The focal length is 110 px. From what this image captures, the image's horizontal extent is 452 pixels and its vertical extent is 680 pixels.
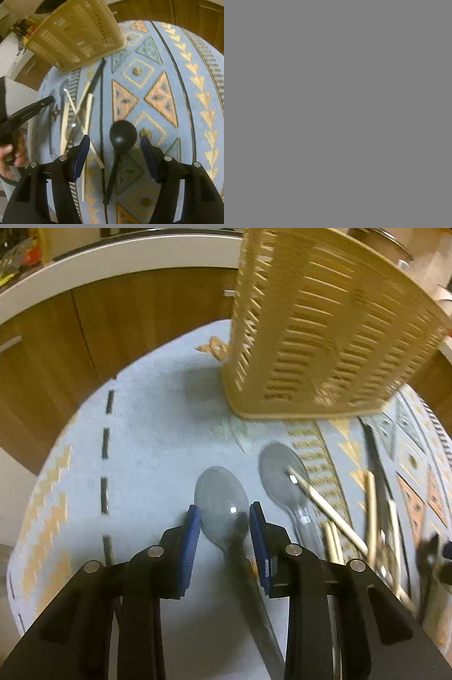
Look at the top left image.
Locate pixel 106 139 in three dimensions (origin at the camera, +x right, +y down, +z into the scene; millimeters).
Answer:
(-8, 41, 154)

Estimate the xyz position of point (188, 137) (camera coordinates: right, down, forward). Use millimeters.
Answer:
(95, 32, 106)

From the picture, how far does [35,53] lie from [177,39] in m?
0.301

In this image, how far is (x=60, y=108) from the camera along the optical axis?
22.2cm

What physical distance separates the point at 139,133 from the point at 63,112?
0.535 feet

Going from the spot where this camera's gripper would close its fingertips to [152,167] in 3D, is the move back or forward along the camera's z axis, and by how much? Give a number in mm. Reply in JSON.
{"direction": "back", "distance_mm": 53}

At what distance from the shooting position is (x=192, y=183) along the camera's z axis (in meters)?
0.045

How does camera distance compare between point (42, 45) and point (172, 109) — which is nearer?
point (172, 109)

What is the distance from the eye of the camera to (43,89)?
0.298 metres

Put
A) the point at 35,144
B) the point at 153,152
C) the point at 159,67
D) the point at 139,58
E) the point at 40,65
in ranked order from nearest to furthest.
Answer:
the point at 153,152 < the point at 159,67 < the point at 139,58 < the point at 35,144 < the point at 40,65

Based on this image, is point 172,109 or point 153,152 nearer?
point 153,152

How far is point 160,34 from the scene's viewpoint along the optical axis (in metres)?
0.161

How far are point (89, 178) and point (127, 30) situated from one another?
1.049 feet

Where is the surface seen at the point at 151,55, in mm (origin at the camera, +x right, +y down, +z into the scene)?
(69, -99, 158)

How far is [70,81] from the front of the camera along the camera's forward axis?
23.2 cm

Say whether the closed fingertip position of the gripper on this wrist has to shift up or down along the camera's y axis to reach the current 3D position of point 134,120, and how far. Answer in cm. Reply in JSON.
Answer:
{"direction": "up", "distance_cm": 2.5}

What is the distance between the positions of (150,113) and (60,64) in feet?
0.754

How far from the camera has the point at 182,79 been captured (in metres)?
0.126

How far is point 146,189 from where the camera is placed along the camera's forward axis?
109 mm

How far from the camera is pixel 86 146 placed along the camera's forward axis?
10.5cm

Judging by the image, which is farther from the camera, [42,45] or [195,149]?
[42,45]

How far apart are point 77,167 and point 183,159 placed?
0.122 m

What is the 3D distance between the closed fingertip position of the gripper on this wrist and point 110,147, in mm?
25

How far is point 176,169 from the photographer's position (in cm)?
5.9

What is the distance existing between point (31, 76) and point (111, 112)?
66.9 cm

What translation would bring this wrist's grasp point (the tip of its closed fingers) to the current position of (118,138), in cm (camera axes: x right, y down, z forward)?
(0.2, -0.3, 0.2)

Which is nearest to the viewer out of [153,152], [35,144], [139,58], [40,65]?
[153,152]
